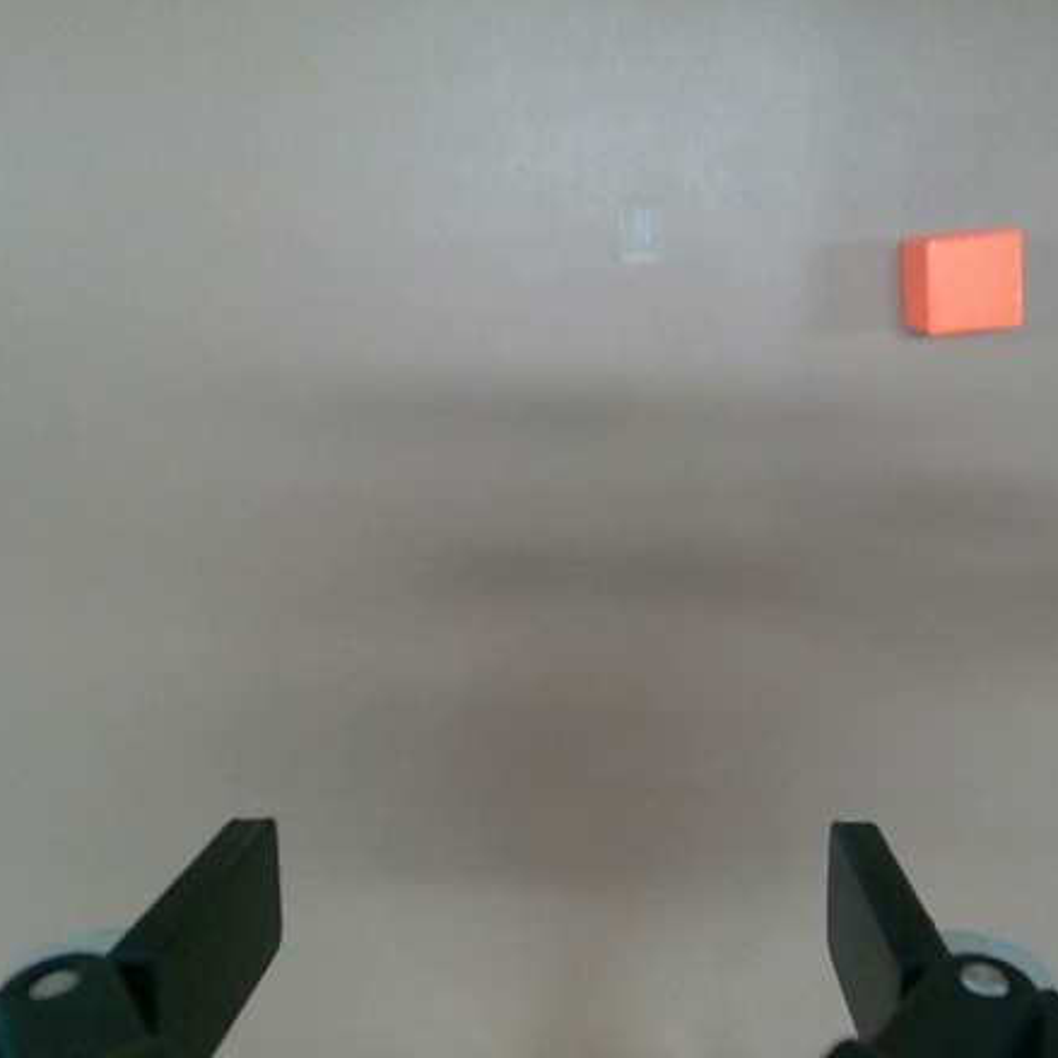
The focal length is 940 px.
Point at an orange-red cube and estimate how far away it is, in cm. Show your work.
Position in the image: (962, 280)
Edge pixels: (905, 285), (1023, 279)
Apparent size = √((1023 − 905)² + (285 − 279)²) = 118 px
Actual size ≈ 6.0 cm
Distance from the camera = focal length × actual size ÷ apparent size = 940 × 6.0 ÷ 118 = 47.8 cm
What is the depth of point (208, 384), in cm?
55.3
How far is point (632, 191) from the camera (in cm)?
52.2
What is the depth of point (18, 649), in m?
0.599
